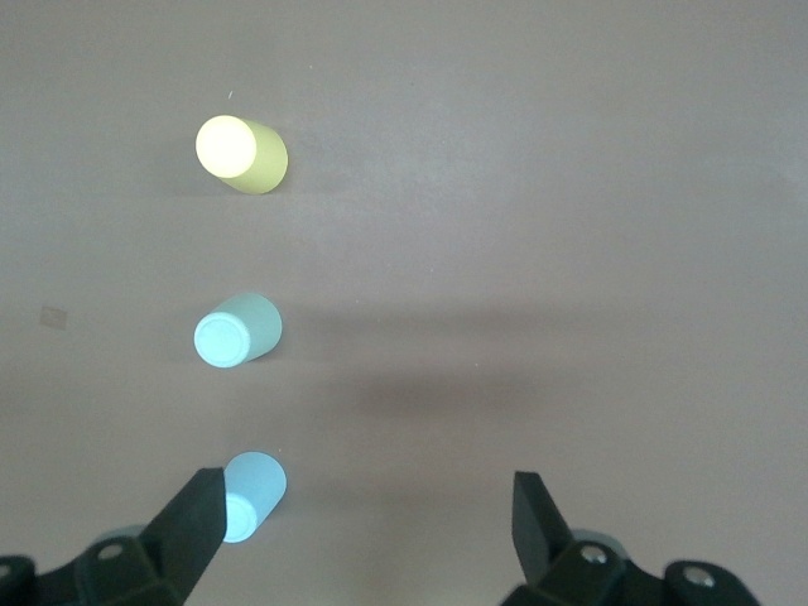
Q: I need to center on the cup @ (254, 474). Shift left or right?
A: left
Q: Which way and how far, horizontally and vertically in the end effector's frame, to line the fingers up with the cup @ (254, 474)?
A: 159 mm left / 176 mm down
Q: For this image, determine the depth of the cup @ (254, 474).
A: 551 mm
